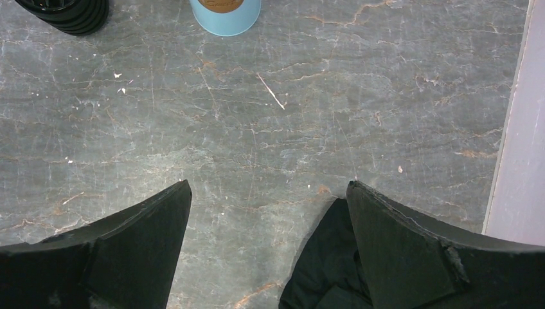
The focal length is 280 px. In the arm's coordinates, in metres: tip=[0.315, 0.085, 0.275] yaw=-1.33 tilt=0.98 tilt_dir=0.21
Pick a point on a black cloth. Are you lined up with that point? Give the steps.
Black cloth: at (326, 286)
Spot straight below the gripper: (261, 183)
Error right in the picture ≈ 0.085 m
Error up in the picture ≈ -0.133 m
Picture right, in the arm's axes = (cos(yaw), sin(yaw)) = (cos(-1.33), sin(-1.33)) = (0.238, -0.971)
Picture up, in the arm's axes = (-sin(yaw), cos(yaw)) = (0.971, 0.238)
Move = error right * picture right + error up * picture up = 0.085 * (0.238, -0.971) + (-0.133) * (0.971, 0.238) = (-0.109, -0.114) m
Target = tip + move = (0.315, 0.085) + (-0.109, -0.114) = (0.206, -0.029) m
Distance to move = sqrt((-0.109)^2 + (-0.114)^2) = 0.158 m
Lined up (within 0.02 m)? 0.158 >= 0.02, so no
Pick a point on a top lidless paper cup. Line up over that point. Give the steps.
Top lidless paper cup: at (225, 17)
Spot straight below the gripper: (261, 183)
Error right in the picture ≈ -0.049 m
Error up in the picture ≈ 0.223 m
Picture right, in the arm's axes = (cos(yaw), sin(yaw)) = (cos(-1.33), sin(-1.33)) = (0.238, -0.971)
Picture up, in the arm's axes = (-sin(yaw), cos(yaw)) = (0.971, 0.238)
Move = error right * picture right + error up * picture up = -0.049 * (0.238, -0.971) + 0.223 * (0.971, 0.238) = (0.205, 0.101) m
Target = tip + move = (0.315, 0.085) + (0.205, 0.101) = (0.520, 0.186) m
Distance to move = sqrt(0.205^2 + 0.101^2) = 0.229 m
Lined up before the move (within 0.02 m)? 0.229 >= 0.02, so no
